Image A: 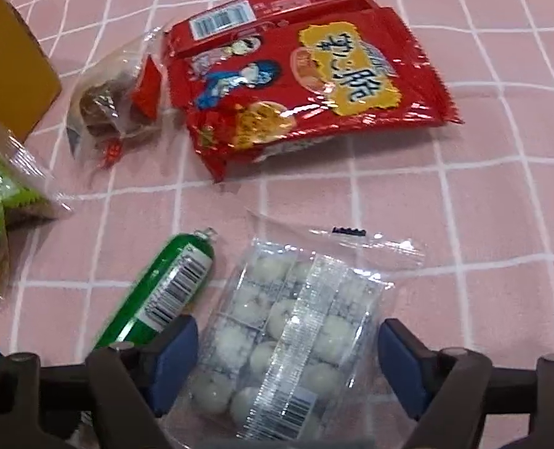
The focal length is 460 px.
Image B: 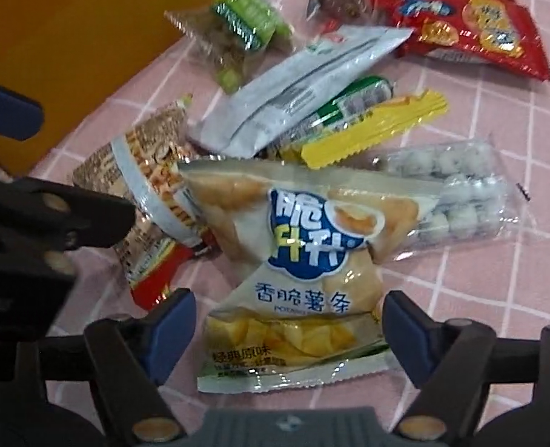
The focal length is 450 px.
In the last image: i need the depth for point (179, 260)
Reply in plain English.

Depth: 0.218 metres.

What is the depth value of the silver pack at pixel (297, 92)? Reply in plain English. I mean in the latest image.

Estimated at 0.232 metres.

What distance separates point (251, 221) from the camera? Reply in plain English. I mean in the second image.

Roughly 0.169 metres.

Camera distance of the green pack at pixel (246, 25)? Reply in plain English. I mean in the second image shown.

The green pack at pixel (246, 25) sits about 0.252 metres away.

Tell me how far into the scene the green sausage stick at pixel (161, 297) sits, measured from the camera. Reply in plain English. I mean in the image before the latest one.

Depth: 0.160 metres.

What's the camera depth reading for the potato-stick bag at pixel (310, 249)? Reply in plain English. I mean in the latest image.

The depth is 0.157 metres.

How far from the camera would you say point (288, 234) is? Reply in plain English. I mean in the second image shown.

I'd say 0.158 metres.

